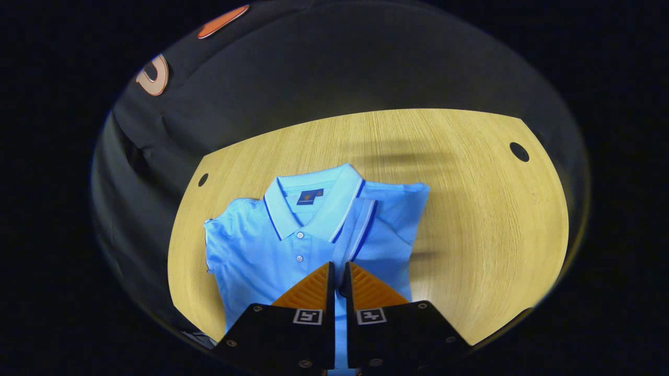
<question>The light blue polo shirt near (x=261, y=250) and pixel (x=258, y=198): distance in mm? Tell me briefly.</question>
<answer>Around 112 millimetres.</answer>
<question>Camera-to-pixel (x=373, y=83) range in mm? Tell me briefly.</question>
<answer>Around 240 millimetres.</answer>
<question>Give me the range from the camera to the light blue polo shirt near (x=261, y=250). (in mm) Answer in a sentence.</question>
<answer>The light blue polo shirt near (x=261, y=250) sits about 229 millimetres away.</answer>
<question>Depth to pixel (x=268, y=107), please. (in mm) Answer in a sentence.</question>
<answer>That's 312 millimetres.</answer>
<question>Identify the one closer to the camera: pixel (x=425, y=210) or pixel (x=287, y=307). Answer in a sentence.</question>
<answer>Pixel (x=287, y=307) is closest.</answer>
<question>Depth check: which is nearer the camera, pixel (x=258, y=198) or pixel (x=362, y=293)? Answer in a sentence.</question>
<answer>Pixel (x=362, y=293) is closer to the camera.</answer>
